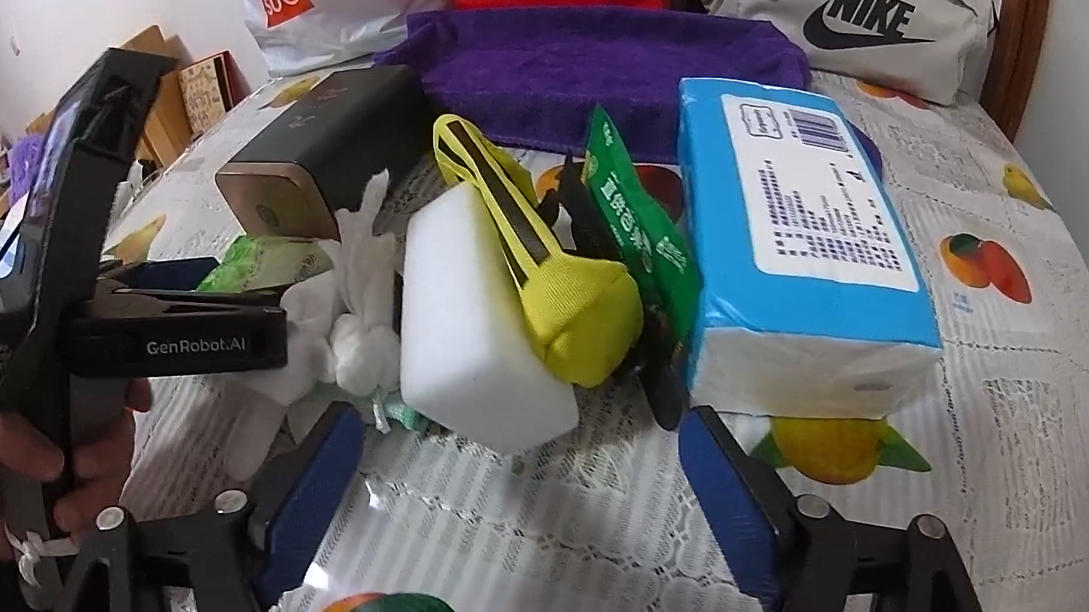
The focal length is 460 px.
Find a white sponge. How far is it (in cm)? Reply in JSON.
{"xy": [474, 376], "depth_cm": 11.2}
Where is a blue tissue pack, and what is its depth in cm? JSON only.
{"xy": [816, 318], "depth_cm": 11.3}
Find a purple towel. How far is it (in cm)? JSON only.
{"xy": [529, 74], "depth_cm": 35.7}
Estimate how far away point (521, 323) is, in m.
0.12
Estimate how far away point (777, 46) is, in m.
0.29
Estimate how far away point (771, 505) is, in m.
0.07
